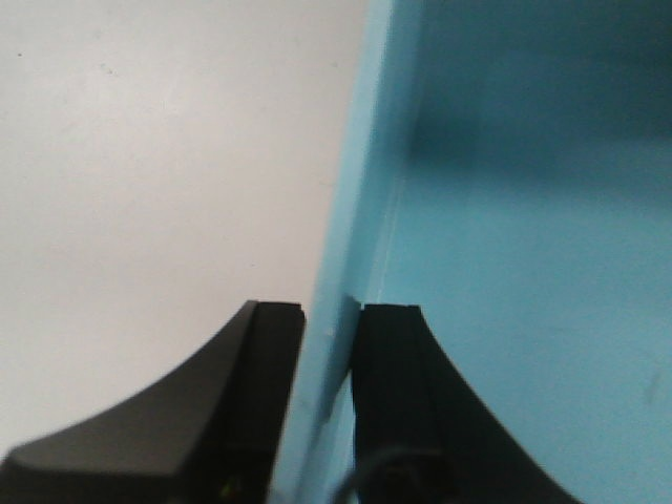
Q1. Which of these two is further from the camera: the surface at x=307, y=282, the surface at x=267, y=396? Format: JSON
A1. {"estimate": "surface at x=307, y=282"}

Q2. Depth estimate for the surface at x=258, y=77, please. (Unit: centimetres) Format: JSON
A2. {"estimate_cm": 24.8}

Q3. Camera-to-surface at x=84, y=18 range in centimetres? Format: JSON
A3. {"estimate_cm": 25.4}

